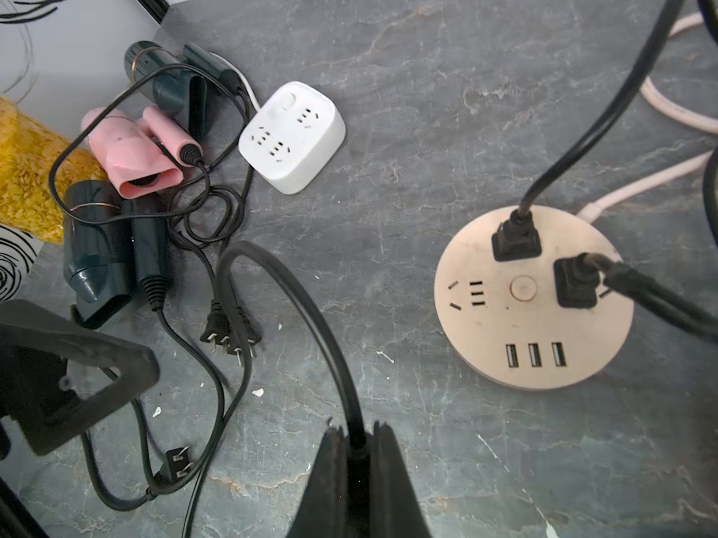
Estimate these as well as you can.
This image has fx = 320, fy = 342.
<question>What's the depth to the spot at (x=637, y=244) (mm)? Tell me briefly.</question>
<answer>The spot at (x=637, y=244) sits 206 mm from the camera.</answer>
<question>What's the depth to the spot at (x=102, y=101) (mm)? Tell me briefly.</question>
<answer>The spot at (x=102, y=101) sits 574 mm from the camera.</answer>
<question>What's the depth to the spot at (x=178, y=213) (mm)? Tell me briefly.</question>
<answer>The spot at (x=178, y=213) sits 366 mm from the camera.</answer>
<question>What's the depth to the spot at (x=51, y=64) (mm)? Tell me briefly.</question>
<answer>The spot at (x=51, y=64) sits 511 mm from the camera.</answer>
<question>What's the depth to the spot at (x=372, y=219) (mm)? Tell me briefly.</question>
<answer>The spot at (x=372, y=219) sits 285 mm from the camera.</answer>
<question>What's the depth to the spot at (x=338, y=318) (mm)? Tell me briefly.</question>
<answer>The spot at (x=338, y=318) sits 268 mm from the camera.</answer>
